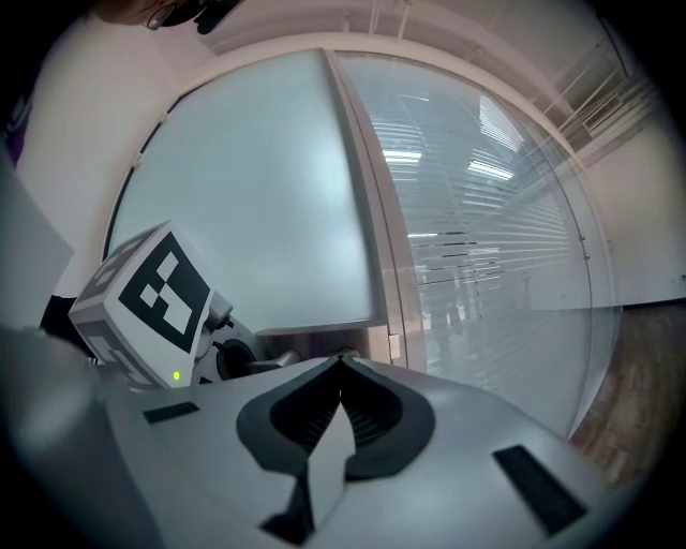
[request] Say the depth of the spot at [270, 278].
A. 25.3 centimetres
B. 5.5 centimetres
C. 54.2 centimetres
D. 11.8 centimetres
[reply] A
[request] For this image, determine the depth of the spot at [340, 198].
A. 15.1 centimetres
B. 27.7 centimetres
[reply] B
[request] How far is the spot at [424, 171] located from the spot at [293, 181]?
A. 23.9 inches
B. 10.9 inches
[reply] B
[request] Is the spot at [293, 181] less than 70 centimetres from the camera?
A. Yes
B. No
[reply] A
